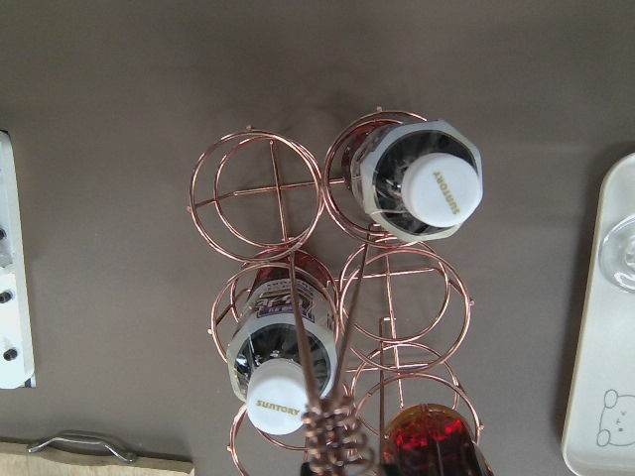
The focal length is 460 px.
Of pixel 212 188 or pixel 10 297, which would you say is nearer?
pixel 212 188

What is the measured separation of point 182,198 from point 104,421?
0.827 ft

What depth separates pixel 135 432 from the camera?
0.476m

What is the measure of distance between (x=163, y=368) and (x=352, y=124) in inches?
11.72

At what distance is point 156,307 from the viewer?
0.445 metres

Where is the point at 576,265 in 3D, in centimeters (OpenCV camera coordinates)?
(22.6, 2.1, 40.3)

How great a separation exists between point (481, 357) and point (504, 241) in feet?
0.364

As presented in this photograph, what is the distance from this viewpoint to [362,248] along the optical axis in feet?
1.352

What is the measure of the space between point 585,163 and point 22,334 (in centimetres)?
54.4

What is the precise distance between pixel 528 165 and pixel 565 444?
0.264 meters

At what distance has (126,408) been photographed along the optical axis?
1.545ft

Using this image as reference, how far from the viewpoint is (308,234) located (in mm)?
392

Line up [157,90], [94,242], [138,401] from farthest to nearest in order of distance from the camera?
[138,401] → [94,242] → [157,90]

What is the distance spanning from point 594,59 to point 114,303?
0.474 m

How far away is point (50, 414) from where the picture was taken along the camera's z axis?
1.577 ft

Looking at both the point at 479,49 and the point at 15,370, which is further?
the point at 15,370

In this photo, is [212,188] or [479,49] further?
[212,188]

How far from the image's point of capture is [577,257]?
0.401 metres

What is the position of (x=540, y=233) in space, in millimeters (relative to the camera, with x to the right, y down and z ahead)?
(193, -6, 400)

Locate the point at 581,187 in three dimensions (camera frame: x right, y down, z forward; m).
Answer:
(0.223, -0.045, 0.389)

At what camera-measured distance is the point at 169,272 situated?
1.431 feet

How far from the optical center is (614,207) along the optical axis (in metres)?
0.388

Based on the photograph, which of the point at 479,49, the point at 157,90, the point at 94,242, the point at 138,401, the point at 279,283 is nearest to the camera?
the point at 279,283
